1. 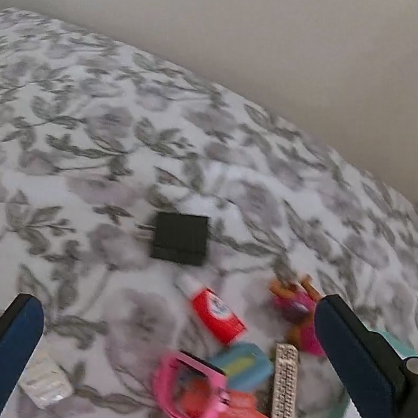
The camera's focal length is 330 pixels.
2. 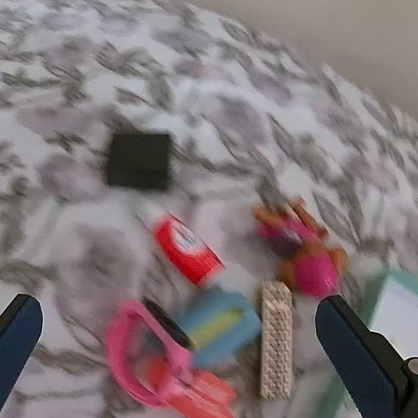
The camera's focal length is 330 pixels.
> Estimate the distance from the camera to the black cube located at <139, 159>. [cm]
23.6cm.
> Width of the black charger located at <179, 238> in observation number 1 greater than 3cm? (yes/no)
Yes.
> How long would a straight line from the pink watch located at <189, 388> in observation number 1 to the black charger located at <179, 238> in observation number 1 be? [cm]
13.0cm.
